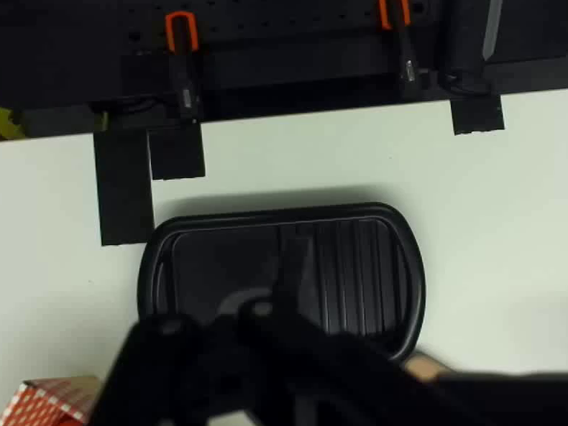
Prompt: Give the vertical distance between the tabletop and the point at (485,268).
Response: 0.0cm

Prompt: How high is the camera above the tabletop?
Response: 50.7cm

